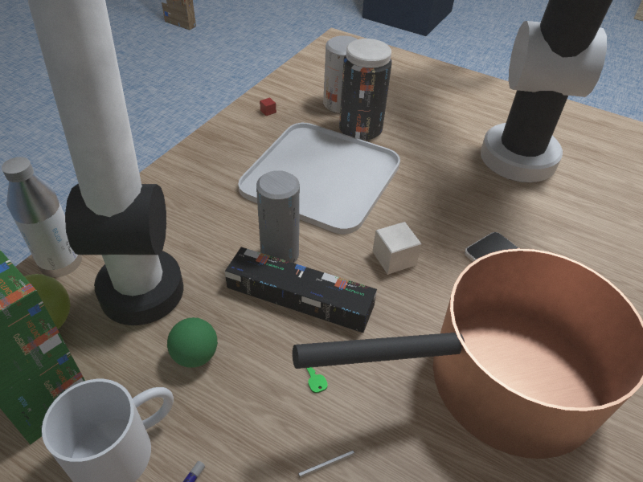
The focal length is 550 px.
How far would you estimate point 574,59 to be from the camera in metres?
0.760

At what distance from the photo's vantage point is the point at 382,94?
90.2 cm

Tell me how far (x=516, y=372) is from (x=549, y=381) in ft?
0.124

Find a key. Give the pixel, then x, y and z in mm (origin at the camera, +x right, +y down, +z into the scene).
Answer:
(317, 381), at (-5, 162, 633)

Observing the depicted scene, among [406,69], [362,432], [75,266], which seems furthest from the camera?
[406,69]

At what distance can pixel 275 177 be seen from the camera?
26.74 inches

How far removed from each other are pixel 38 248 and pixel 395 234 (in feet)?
1.493

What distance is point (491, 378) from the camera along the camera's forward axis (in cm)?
51.9

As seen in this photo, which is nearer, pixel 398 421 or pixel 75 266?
pixel 398 421

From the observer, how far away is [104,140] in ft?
1.738

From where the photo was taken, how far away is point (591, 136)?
0.997m

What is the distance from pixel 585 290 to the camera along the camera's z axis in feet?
2.081

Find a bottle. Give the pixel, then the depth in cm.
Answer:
[39,218], 65.7 cm

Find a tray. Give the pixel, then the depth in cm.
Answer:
(327, 174), 89.0 cm

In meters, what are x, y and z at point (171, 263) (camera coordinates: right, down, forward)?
(-0.192, 0.028, 0.707)

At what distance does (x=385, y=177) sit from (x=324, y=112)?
21.0cm

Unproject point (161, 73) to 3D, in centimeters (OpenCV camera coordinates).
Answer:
(-67.6, -71.0, 233.4)

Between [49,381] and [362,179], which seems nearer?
[49,381]

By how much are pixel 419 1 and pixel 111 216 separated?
2.360m

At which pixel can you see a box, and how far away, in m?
(301,288), 0.685 m

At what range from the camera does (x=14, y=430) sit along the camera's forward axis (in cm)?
58.4
